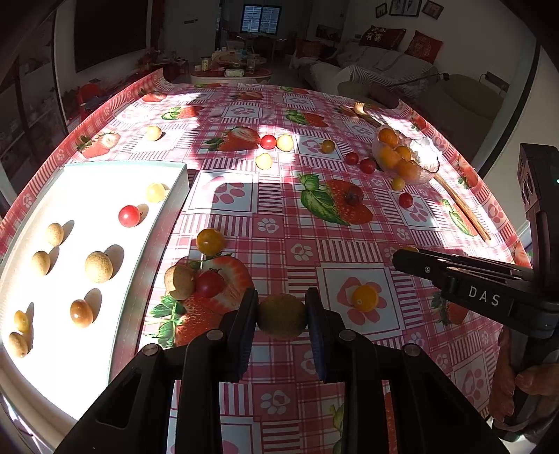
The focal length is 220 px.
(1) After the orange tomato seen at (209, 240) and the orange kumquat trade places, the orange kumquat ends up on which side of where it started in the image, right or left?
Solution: Left.
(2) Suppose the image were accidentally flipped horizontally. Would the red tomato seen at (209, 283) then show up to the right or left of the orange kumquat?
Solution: Right.
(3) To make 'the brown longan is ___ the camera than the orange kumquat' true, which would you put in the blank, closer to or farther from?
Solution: Closer to.
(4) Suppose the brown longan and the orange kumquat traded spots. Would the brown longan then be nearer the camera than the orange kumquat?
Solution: No.
